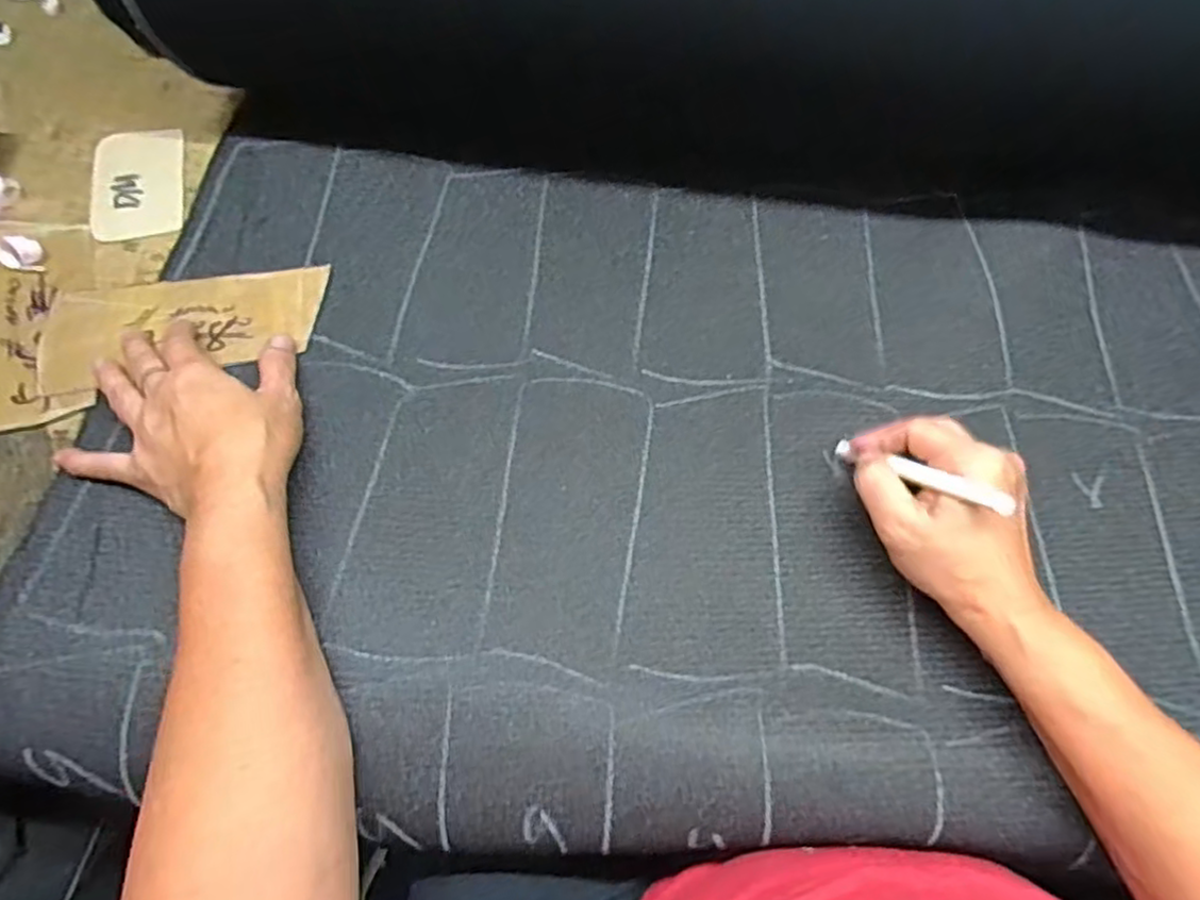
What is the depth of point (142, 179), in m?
0.47
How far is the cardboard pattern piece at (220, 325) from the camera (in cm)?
41.9
